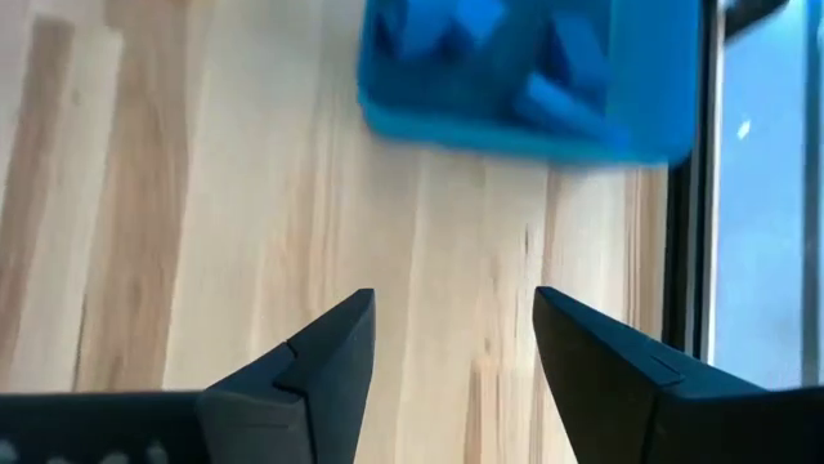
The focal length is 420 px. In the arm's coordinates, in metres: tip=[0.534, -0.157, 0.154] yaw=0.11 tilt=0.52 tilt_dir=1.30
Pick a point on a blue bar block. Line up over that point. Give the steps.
Blue bar block: pixel (547, 107)
Going straight down, the gripper lands at: (386, 291)
Error right in the picture: about 0.096 m
Error up in the picture: about 0.114 m
Picture right, in the arm's axes = (cos(yaw), sin(yaw)) = (cos(0.11), sin(0.11)) = (0.994, 0.110)
Picture up, in the arm's axes = (-sin(yaw), cos(yaw)) = (-0.110, 0.994)
Move = error right * picture right + error up * picture up = 0.096 * (0.994, 0.110) + 0.114 * (-0.110, 0.994) = (0.083, 0.124) m
Goal = tip + move = (0.534, -0.157) + (0.083, 0.124) = (0.617, -0.033) m
Length of the move = sqrt(0.083^2 + 0.124^2) = 0.149 m
Lined up before the move (within 0.02 m)? 0.149 >= 0.02, so no
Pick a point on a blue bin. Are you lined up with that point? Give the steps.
Blue bin: pixel (435, 98)
Going straight down, the gripper lands at: (386, 291)
Error right in the picture: about 0.030 m
Error up in the picture: about 0.124 m
Picture right, in the arm's axes = (cos(yaw), sin(yaw)) = (cos(0.11), sin(0.11)) = (0.994, 0.110)
Picture up, in the arm's axes = (-sin(yaw), cos(yaw)) = (-0.110, 0.994)
Move = error right * picture right + error up * picture up = 0.030 * (0.994, 0.110) + 0.124 * (-0.110, 0.994) = (0.016, 0.127) m
Goal = tip + move = (0.534, -0.157) + (0.016, 0.127) = (0.550, -0.030) m
Length of the move = sqrt(0.016^2 + 0.127^2) = 0.128 m
Lined up (within 0.02 m)? 0.128 >= 0.02, so no
